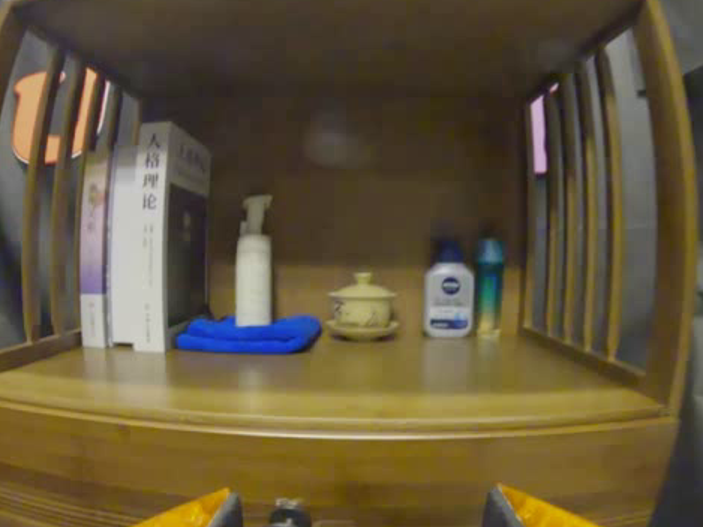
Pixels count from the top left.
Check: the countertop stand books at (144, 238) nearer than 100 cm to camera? Yep.
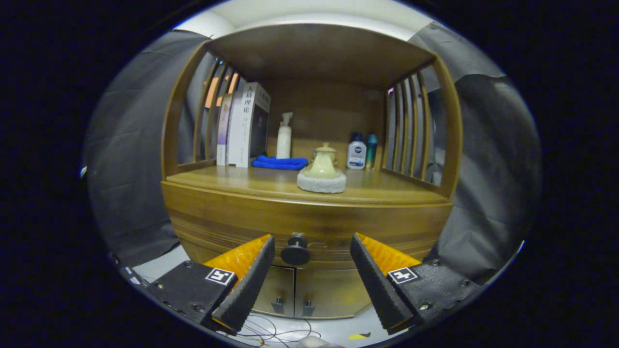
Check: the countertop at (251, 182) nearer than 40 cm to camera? Yep.
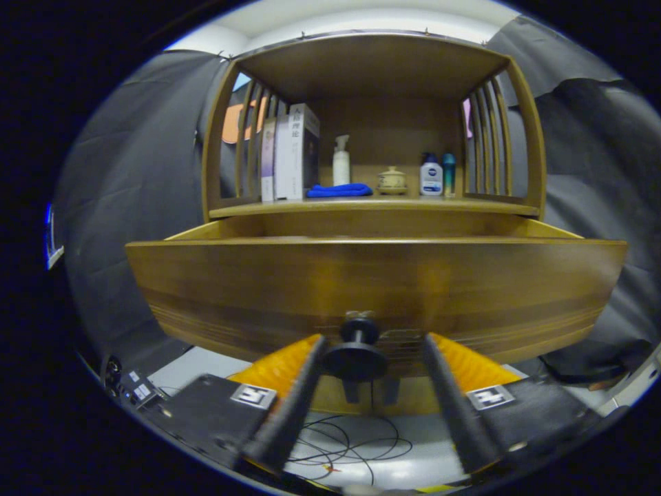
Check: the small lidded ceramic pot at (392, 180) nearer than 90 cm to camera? Yep.
